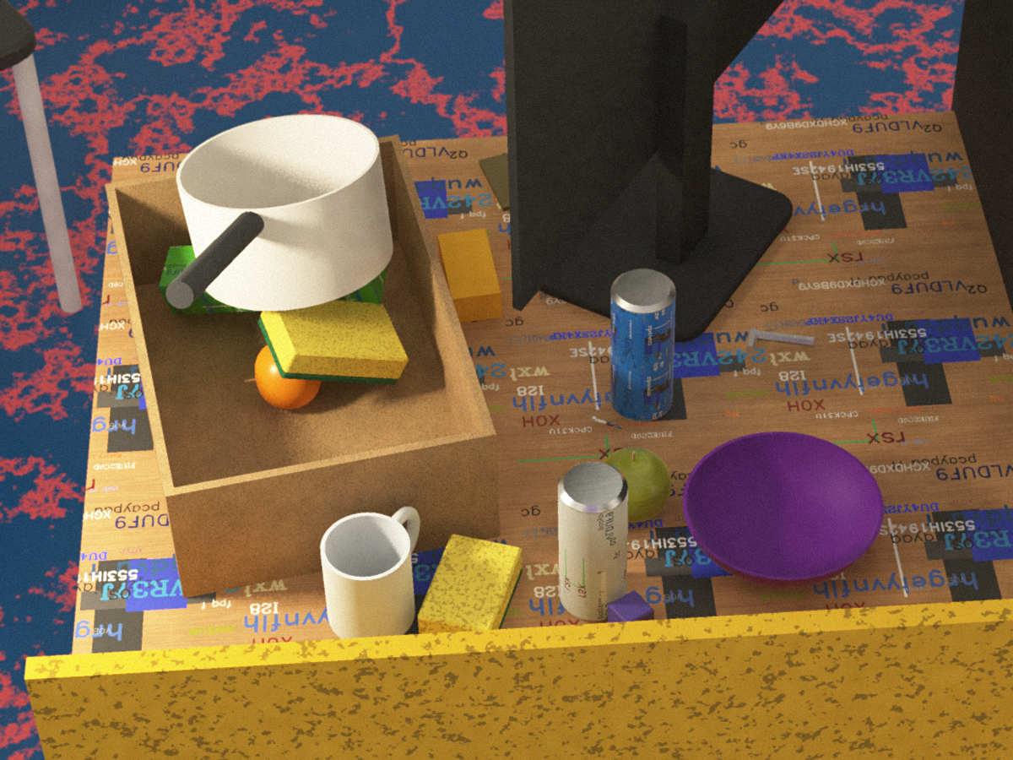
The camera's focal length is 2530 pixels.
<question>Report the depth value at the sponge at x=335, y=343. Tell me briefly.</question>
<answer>Close to 2.11 m.</answer>
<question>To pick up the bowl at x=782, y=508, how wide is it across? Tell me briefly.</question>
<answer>Best guess: 0.16 m.</answer>
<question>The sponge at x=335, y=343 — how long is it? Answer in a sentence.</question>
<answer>I'd put the sponge at x=335, y=343 at 0.12 m.</answer>
